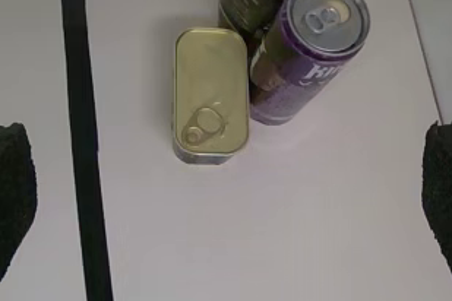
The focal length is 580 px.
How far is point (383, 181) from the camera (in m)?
0.495
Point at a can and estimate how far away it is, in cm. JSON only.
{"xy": [319, 29], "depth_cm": 35.1}
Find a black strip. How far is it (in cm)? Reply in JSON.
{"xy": [82, 113], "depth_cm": 45.1}
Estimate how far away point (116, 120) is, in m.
0.456
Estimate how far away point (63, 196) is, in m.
0.428
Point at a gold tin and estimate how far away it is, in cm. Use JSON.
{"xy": [212, 81], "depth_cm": 43.5}
